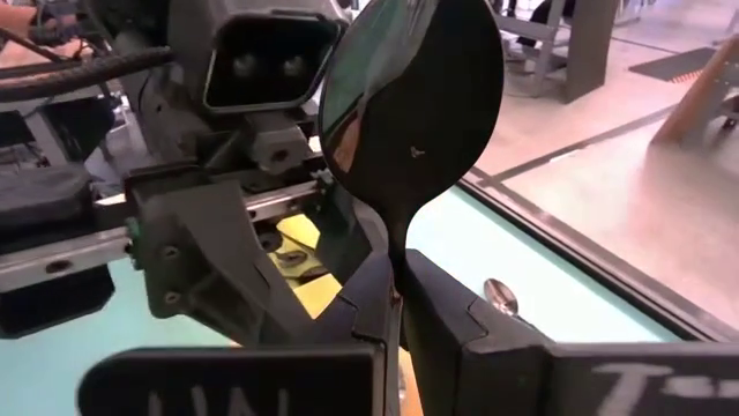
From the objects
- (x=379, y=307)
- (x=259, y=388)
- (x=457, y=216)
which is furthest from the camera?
(x=457, y=216)

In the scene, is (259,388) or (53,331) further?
(53,331)

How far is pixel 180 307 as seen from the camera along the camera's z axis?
13.1 cm

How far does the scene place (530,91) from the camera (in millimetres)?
3371

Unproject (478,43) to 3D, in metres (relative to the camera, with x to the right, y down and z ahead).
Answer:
(0.024, -0.037, 0.085)

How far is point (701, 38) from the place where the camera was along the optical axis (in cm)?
402.2

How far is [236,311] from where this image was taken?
0.423ft

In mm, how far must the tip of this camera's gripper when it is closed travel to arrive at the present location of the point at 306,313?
33

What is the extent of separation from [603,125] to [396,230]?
3326 mm

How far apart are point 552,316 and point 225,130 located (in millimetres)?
489

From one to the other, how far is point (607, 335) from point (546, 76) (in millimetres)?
3629

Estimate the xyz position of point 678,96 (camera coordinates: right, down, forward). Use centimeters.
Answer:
(266.3, -95.9, 321.9)

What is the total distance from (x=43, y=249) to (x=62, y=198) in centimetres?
1.9

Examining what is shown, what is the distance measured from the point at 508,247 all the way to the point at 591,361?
0.594 m

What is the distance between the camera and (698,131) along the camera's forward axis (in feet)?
8.373

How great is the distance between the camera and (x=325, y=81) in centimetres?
9.7

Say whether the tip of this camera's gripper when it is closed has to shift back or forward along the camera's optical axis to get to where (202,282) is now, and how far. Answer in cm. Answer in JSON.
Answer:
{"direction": "forward", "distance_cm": 2.0}

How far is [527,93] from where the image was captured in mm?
3381

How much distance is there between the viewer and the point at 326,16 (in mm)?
120

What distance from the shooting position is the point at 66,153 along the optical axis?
56.29 inches

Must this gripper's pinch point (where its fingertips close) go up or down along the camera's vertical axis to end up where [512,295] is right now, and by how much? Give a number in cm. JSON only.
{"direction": "down", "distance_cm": 10.0}

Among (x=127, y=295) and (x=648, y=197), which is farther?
(x=648, y=197)

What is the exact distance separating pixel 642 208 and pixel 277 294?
2.486 m

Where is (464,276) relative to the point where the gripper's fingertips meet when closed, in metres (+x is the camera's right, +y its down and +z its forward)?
(0.127, 0.082, 0.439)

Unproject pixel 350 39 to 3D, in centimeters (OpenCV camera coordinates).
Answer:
(-0.5, -4.2, 9.3)

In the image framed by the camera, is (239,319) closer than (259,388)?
No

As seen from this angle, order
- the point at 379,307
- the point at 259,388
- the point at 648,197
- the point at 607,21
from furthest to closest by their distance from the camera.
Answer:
the point at 607,21 → the point at 648,197 → the point at 379,307 → the point at 259,388
